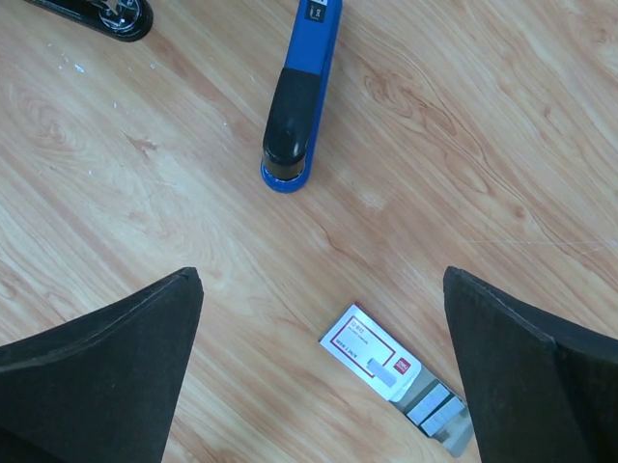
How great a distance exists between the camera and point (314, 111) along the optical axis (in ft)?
0.848

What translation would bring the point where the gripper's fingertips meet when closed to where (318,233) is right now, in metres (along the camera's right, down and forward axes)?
(0.008, -0.015, 0.168)

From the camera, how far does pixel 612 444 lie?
0.205ft

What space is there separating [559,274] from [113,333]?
335mm

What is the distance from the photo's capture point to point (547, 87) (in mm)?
320

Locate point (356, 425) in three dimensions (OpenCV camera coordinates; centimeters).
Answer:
(3.7, 15.1, 31.9)

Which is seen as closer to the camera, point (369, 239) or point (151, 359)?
point (151, 359)

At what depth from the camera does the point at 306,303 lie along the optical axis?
1.042ft

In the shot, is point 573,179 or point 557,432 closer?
point 557,432

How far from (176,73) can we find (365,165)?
15.9 cm

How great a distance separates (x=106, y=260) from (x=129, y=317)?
9.47 inches

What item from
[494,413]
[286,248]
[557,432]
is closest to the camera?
[557,432]

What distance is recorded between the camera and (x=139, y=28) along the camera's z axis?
0.306 metres

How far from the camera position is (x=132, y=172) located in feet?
1.029

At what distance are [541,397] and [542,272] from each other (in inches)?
10.93

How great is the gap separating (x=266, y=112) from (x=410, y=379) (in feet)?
0.751

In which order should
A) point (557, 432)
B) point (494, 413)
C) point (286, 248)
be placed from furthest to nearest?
1. point (286, 248)
2. point (494, 413)
3. point (557, 432)

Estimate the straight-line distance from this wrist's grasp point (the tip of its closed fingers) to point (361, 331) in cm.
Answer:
17.0

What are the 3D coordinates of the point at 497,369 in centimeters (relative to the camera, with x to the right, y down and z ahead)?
(4.7, 3.5, 10.2)

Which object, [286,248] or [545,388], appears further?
[286,248]

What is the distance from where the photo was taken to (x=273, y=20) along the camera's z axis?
0.315m

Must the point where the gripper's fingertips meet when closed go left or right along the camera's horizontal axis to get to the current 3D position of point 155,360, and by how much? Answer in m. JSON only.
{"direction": "left", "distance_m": 0.040}

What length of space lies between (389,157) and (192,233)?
16.1 centimetres

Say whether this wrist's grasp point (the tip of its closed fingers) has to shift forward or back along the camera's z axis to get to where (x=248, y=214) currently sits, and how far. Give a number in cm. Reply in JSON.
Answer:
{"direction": "forward", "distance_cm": 16.7}

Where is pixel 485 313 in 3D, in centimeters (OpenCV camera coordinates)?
(4.7, 2.2, 10.8)

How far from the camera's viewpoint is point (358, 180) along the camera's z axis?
318 millimetres

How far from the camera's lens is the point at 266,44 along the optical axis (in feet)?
1.034
